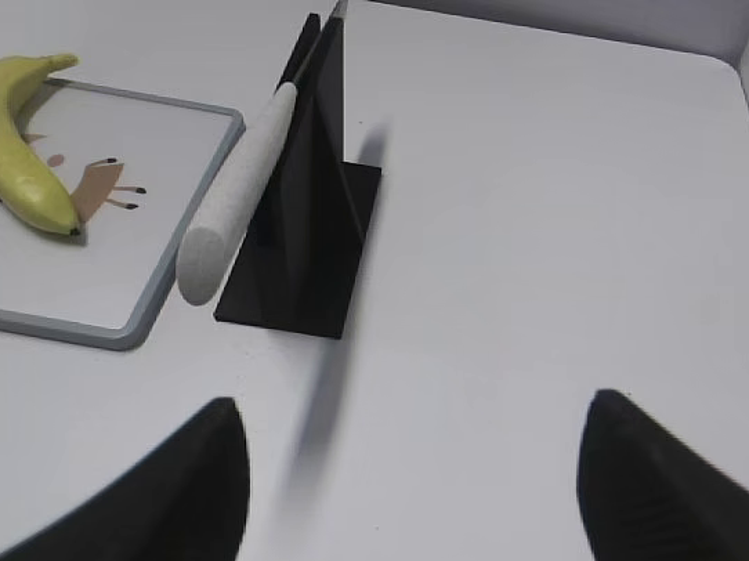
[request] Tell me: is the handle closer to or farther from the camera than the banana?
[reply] closer
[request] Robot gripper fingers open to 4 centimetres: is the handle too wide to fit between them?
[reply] no
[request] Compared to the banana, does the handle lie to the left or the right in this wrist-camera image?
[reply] right
